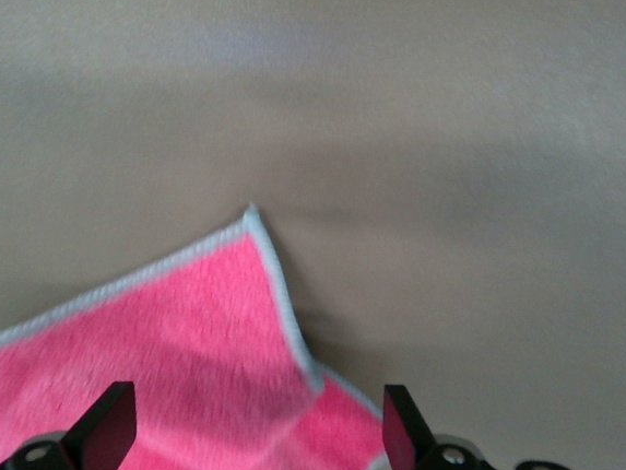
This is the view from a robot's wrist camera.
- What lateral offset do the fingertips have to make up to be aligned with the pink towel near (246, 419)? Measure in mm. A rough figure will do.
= left: 7
